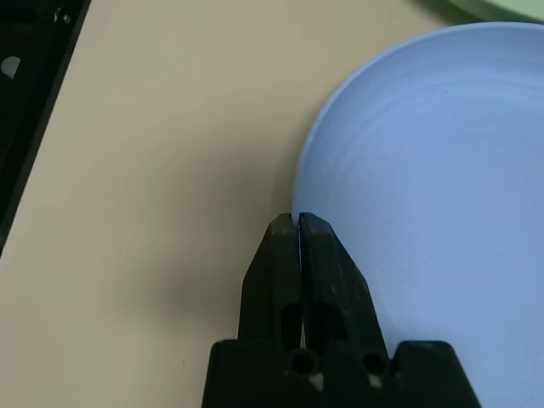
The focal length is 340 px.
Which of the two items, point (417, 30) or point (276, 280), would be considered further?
point (417, 30)

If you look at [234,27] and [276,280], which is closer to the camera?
[276,280]

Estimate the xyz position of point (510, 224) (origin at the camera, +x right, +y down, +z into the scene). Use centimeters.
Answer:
(10.1, 0.8, 14.1)

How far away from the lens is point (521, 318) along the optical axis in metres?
0.133

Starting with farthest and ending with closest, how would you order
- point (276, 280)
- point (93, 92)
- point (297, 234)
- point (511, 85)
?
1. point (93, 92)
2. point (511, 85)
3. point (297, 234)
4. point (276, 280)

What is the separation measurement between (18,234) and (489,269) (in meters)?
0.217

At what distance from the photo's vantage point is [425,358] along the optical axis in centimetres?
6.4

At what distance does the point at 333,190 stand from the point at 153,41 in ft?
0.430

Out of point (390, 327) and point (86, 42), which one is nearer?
point (390, 327)

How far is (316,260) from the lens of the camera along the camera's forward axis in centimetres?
9.1

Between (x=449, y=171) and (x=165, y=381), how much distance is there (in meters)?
0.153

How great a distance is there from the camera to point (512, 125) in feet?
0.496

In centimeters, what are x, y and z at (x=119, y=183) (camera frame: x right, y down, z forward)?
(-7.6, -1.1, 16.6)

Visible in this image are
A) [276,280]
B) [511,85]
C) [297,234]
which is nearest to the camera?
[276,280]

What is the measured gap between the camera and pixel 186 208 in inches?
6.32

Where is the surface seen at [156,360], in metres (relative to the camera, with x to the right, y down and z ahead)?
(-0.050, 0.068, 0.144)

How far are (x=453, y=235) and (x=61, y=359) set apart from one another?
0.180 metres

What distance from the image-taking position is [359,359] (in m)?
0.062

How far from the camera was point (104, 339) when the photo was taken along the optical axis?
0.484 feet

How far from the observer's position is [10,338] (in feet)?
0.500

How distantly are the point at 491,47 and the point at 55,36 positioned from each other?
0.772 feet

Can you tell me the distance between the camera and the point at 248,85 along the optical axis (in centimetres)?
17.5

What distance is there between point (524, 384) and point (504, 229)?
6.0 centimetres
